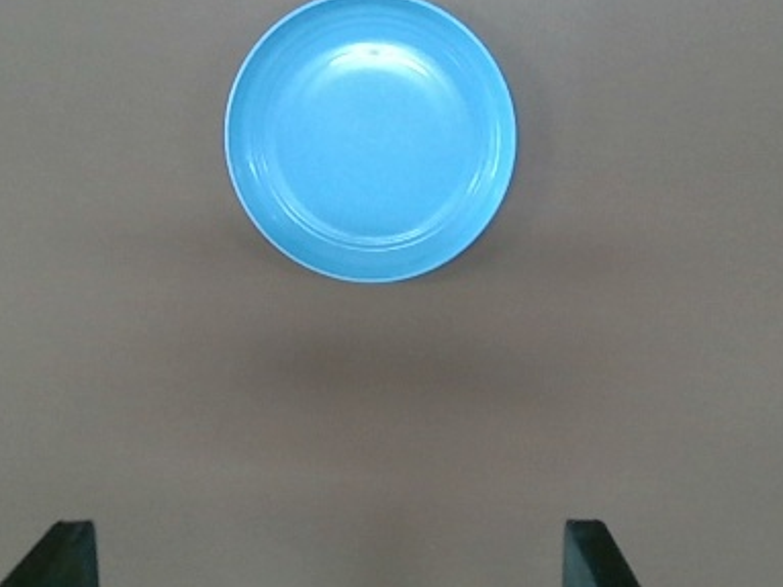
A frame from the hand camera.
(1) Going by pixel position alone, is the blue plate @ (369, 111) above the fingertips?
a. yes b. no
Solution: a.
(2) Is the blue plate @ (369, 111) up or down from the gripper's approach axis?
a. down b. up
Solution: b.
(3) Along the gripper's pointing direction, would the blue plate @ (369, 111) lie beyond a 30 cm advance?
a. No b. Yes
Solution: b.
